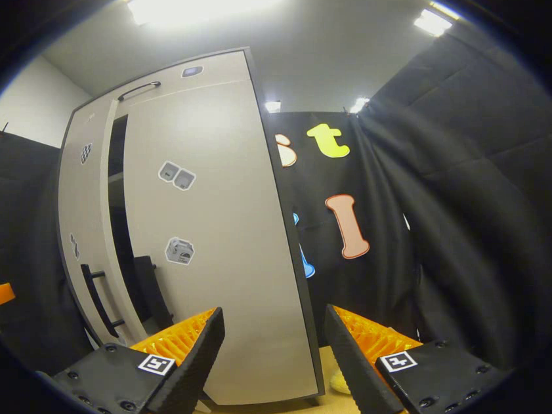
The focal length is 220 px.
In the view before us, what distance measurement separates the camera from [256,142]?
0.323 meters

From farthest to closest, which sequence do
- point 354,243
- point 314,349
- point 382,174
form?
point 382,174 → point 354,243 → point 314,349

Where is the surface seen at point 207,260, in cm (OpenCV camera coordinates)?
(-10.5, 9.2, 29.7)

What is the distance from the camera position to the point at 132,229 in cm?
29.5

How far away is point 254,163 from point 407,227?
88.4 cm

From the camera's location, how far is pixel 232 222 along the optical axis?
1.004 ft

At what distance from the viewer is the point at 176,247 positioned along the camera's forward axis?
0.297 meters

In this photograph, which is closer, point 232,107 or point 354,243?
point 232,107

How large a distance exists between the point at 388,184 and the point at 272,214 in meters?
0.875

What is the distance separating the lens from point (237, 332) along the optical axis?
0.936 feet

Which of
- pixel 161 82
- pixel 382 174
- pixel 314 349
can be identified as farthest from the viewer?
pixel 382 174

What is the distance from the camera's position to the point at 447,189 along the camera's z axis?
60.1 cm

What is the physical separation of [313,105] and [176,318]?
145.2 centimetres

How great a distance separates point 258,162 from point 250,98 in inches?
5.83

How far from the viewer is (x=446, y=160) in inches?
22.73

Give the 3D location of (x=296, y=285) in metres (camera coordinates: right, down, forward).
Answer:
(0.032, 0.136, 0.301)

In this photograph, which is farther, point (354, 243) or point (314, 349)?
point (354, 243)

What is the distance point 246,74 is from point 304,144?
2.281ft

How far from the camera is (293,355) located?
284mm

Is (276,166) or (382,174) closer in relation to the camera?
(276,166)

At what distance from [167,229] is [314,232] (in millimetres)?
619

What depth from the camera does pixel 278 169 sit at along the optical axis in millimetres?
320

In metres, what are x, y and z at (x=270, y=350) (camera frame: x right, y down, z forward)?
(-0.008, 0.281, 0.284)
